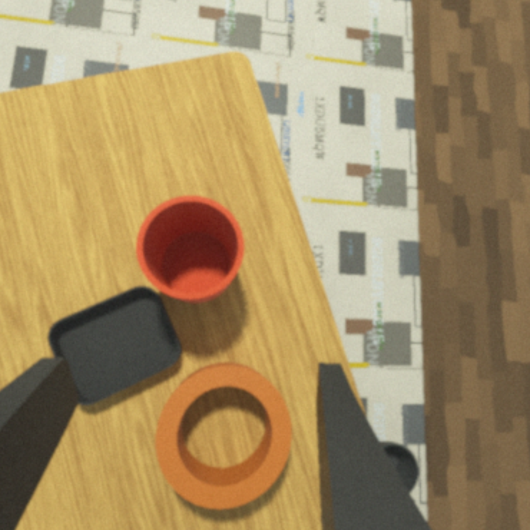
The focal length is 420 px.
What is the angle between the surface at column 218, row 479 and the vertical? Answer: 1 deg
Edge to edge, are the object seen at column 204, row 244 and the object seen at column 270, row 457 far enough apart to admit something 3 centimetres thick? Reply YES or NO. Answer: YES
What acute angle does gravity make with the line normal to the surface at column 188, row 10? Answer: 0 deg
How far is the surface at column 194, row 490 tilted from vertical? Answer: 90 deg
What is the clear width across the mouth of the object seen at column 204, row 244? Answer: 7 centimetres
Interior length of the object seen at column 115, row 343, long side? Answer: 9 centimetres
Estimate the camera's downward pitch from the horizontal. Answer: 79 deg
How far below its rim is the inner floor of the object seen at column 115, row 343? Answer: 2 centimetres
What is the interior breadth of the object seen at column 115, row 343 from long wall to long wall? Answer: 7 centimetres
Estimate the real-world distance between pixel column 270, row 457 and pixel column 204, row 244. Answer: 20 centimetres
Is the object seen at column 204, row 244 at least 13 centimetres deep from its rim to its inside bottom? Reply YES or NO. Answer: NO
